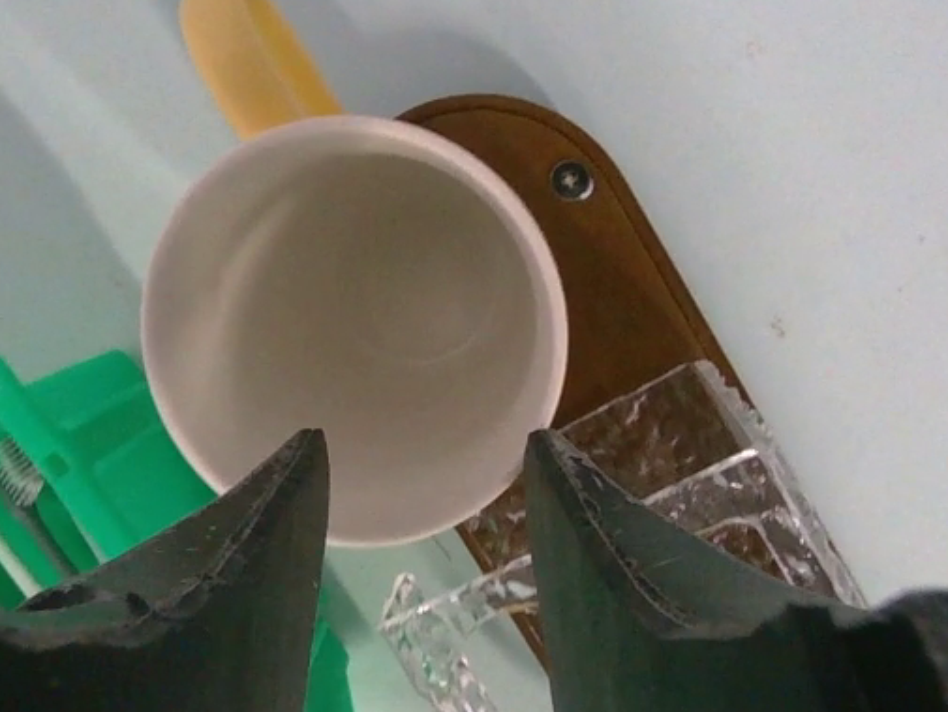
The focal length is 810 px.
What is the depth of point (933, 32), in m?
0.236
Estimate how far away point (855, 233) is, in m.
0.250
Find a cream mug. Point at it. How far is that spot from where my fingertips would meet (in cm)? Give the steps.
Where the fingertips would meet: at (424, 448), depth: about 14.9 cm
Cream mug: at (406, 322), depth: about 24.3 cm
Forward = object depth - fingertip depth = 24.3 - 14.9 = 9.4 cm
Right of the fingertips: about -0.6 cm
Down from the fingertips: about -2.7 cm
Total distance = sqrt(forward^2 + right^2 + down^2) = sqrt(9.4^2 + (-0.6)^2 + (-2.7)^2) = 9.8 cm
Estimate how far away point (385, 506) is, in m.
0.172
